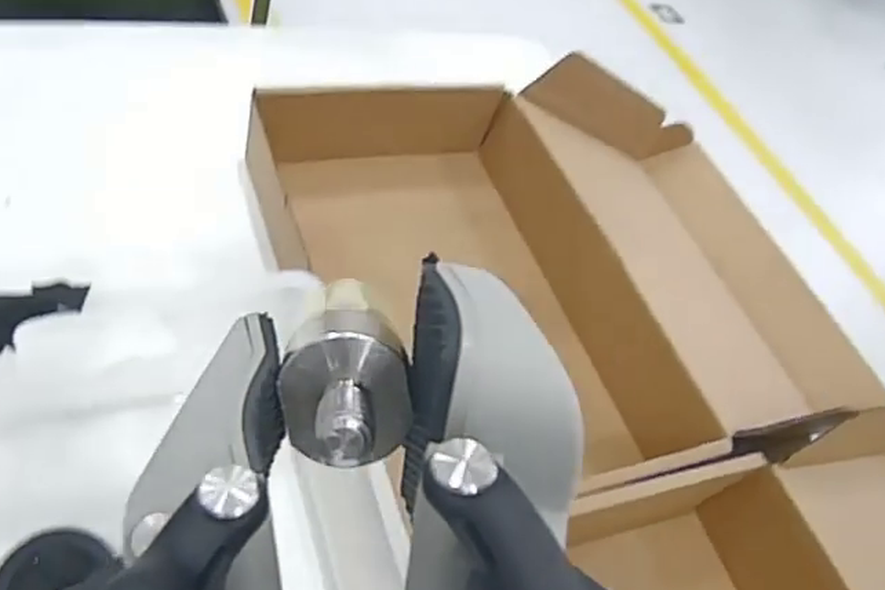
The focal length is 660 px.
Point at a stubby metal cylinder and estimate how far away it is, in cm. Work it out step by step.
Location: (346, 372)
Endpoints: (279, 377), (407, 369)
Size in pixels = sqrt((407 - 279)**2 + (377 - 369)**2) = 128 px
Real size ~ 2.2 cm
Depth = focal length * real size / size in pixels = 660 * 2.2 / 128 = 11.3 cm
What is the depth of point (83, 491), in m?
0.35
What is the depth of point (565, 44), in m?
1.88
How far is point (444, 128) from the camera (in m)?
0.53
